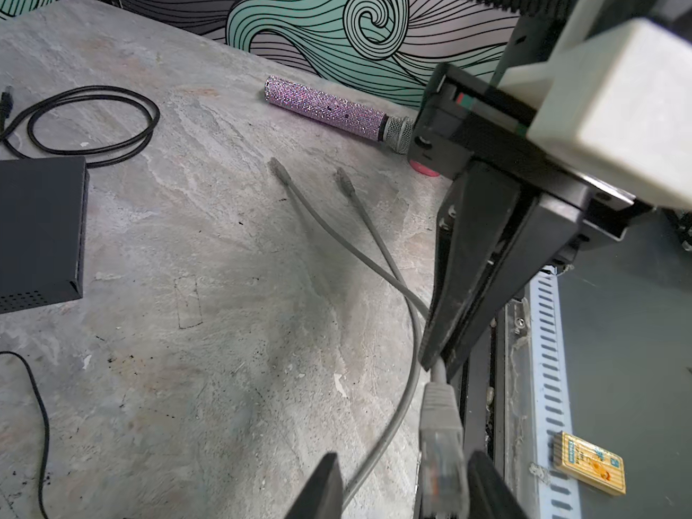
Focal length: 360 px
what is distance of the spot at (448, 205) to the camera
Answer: about 6.5 inches
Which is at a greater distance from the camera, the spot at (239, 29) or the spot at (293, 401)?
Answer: the spot at (239, 29)
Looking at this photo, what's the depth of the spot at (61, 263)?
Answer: about 13.8 inches
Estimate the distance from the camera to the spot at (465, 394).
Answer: about 13.2 inches
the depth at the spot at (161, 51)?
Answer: about 24.8 inches
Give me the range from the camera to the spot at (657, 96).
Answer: about 2.1 inches
